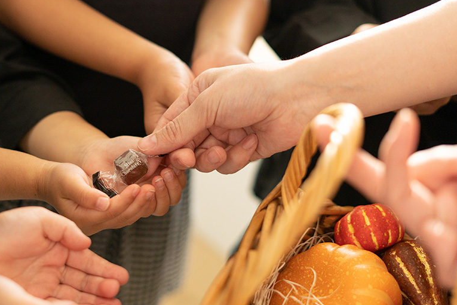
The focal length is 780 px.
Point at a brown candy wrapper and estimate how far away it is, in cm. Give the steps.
Position in the image: (121, 173)
Opposite edges: (97, 189), (146, 155)
Size in pixels = √((146 − 97)² + (189 − 155)²) = 60 px
Physical size ≈ 4.5 cm
Distance = focal length × physical size ÷ size in pixels = 780 × 4.5 ÷ 60 = 58.5 cm
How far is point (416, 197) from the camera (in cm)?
47.4
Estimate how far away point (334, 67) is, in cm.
55.9
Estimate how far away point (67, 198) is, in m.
0.580
